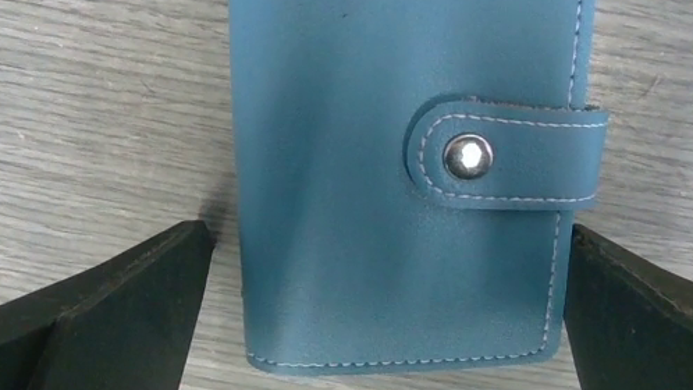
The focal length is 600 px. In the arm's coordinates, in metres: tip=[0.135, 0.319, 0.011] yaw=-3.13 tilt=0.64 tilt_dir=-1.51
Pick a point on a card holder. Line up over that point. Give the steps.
Card holder: at (419, 133)
Going straight down, the gripper lands at: (377, 237)
Error right in the image ≈ 0.010 m
Error up in the image ≈ 0.031 m
Image right, in the arm's axes = (cos(yaw), sin(yaw)) = (cos(-3.13), sin(-3.13)) = (-1.000, -0.012)
Image up, in the arm's axes = (-sin(yaw), cos(yaw)) = (0.012, -1.000)
Move = error right × image right + error up × image up = 0.010 × (-1.000, -0.012) + 0.031 × (0.012, -1.000) = (-0.010, -0.031) m
Goal = tip + move = (0.135, 0.319) + (-0.010, -0.031) = (0.125, 0.288) m
Length of the move = √((-0.010)² + (-0.031)²) = 0.033 m
Already lined up (within 0.02 m)? 0.033 ≥ 0.02, so no
